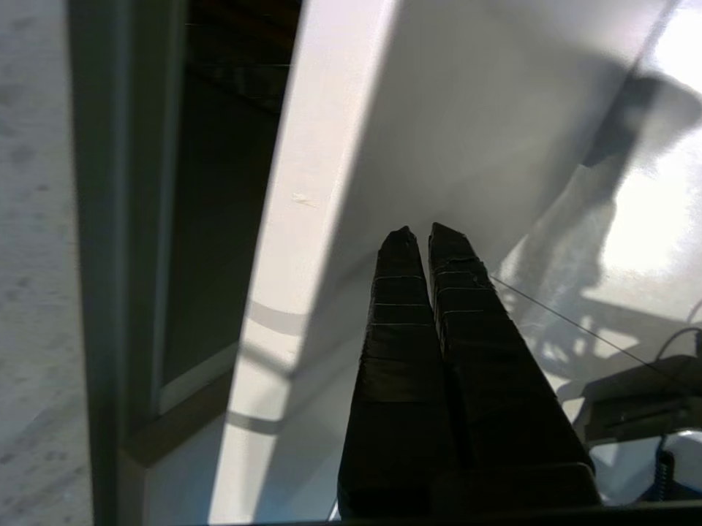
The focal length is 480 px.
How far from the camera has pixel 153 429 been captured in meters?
0.229

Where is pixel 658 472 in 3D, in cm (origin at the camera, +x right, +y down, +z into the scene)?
(41.5, 28.4, 61.0)

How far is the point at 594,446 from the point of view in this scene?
681mm

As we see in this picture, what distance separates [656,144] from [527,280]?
0.311 metres

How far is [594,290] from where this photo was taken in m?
0.807

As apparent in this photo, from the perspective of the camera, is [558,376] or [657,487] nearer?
[657,487]

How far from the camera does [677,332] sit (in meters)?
0.754

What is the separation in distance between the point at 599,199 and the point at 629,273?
0.447 ft

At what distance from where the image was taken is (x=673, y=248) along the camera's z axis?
0.721 meters

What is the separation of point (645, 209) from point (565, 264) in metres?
0.158

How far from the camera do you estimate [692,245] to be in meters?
0.705

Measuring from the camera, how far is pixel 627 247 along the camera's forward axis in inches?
29.82

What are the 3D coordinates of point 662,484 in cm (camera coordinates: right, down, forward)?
(41.8, 29.9, 60.5)

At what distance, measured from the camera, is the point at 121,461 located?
8.71 inches

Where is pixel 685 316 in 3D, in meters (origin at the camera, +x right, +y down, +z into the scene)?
(0.547, 0.088, 0.739)

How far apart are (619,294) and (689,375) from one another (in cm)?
18.0

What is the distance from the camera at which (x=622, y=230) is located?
0.754 m

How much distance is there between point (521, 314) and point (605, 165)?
1.023 feet

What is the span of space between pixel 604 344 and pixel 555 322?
0.092 m

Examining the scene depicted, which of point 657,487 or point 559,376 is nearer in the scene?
point 657,487

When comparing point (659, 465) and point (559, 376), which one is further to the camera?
point (559, 376)
